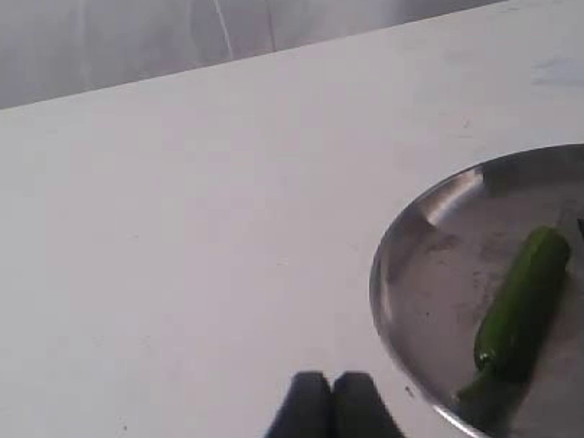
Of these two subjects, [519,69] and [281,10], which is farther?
[281,10]

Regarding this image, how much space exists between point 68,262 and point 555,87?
36.7 centimetres

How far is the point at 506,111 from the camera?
51.1 centimetres

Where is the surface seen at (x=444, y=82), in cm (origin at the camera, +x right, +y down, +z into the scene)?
(12.2, -10.9, 56.7)

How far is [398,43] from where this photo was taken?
2.135 ft

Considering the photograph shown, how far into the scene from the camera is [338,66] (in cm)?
63.2

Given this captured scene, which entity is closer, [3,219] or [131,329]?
[131,329]

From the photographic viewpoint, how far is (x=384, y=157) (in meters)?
0.487

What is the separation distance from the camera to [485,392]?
297 millimetres

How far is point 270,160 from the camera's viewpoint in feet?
1.679

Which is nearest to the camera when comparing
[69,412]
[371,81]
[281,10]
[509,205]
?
[69,412]

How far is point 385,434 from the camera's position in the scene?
0.093 m

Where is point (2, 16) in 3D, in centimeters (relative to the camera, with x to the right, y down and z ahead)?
(-27.0, -18.9, 68.6)

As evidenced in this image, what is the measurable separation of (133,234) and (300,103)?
19.8 cm

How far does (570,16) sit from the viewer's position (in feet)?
2.091

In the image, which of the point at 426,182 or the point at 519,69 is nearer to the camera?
the point at 426,182

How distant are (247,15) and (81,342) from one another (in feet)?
1.427

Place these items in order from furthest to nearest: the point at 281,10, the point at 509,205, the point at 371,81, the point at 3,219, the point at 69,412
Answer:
the point at 281,10
the point at 371,81
the point at 3,219
the point at 509,205
the point at 69,412

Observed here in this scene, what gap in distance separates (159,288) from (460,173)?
190mm

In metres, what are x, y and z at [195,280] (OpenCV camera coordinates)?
(-0.055, 0.035, 0.403)

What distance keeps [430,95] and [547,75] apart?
0.091 m

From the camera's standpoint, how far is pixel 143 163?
541mm

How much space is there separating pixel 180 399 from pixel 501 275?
17.1 centimetres
